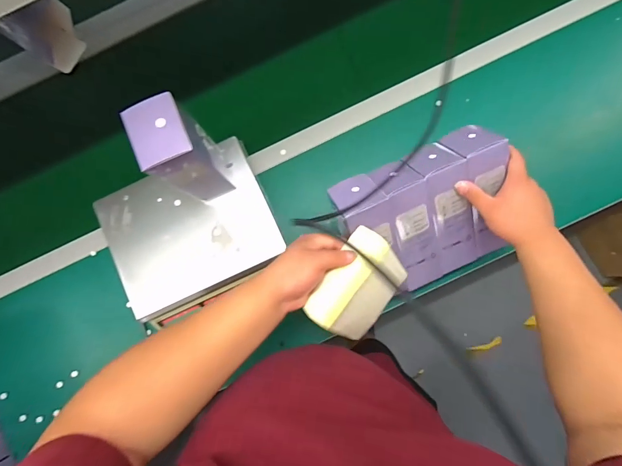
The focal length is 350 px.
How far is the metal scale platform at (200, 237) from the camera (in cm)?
60.2
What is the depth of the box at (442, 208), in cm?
55.3
